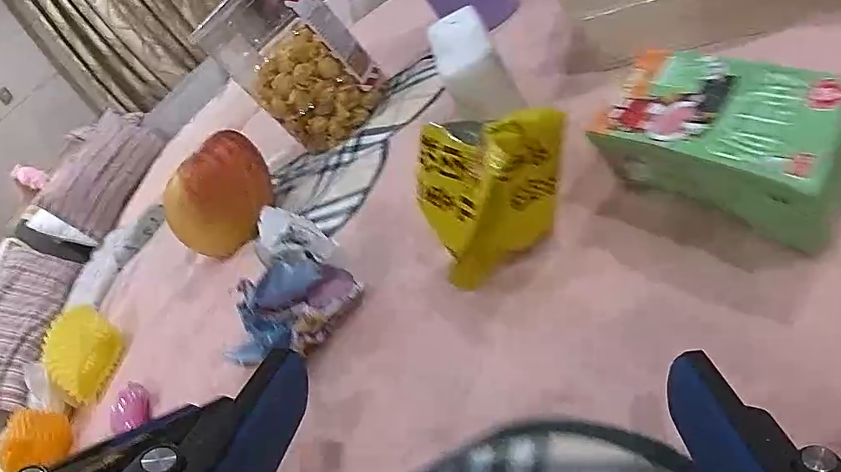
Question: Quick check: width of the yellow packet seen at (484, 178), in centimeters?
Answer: 5.1cm

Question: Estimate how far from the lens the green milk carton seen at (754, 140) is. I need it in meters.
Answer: 0.134m

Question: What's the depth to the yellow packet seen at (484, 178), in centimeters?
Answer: 16.4cm

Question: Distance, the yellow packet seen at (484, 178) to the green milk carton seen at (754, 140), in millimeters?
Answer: 84mm

